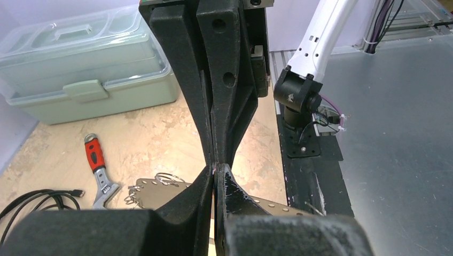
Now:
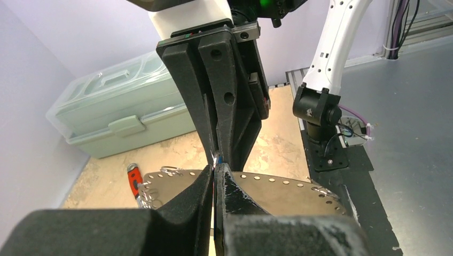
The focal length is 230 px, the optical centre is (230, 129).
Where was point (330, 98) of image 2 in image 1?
[314, 86]
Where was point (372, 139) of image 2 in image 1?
[344, 130]
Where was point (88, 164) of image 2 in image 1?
[36, 130]
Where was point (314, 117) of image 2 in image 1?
[295, 103]
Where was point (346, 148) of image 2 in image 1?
[320, 136]
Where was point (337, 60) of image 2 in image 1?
[326, 45]
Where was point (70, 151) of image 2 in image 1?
[12, 114]
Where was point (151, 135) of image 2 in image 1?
[114, 104]
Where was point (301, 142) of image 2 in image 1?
[275, 127]
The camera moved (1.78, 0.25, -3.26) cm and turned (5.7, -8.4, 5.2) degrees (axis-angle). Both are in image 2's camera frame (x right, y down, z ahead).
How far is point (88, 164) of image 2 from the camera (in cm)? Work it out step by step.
Same point in image 1: (36, 130)
Lens distortion: small
Without the rotation = (36, 130) rotated by (-5.7, 8.4, -5.2) degrees = (88, 166)
Disparity in y = 166 − 164 = 2 px, too small to triangulate
Depth by eye ≈ 76.9 cm
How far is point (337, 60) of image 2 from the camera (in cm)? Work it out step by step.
Same point in image 1: (326, 45)
Lens distortion: small
Without the rotation = (326, 45) rotated by (-5.7, 8.4, -5.2) degrees = (357, 55)
Disparity in x = 357 − 337 = 20 px
Pixels from centre = 357 − 230 = 127 px
Depth = (focal length × move right − pixels from centre × move ahead) / disparity = (230 × 1.78 − 127 × (-3.26)) / 20 = (409.4 − (-414.02)) / 20 = 823.42 / 20 = 41.2 cm
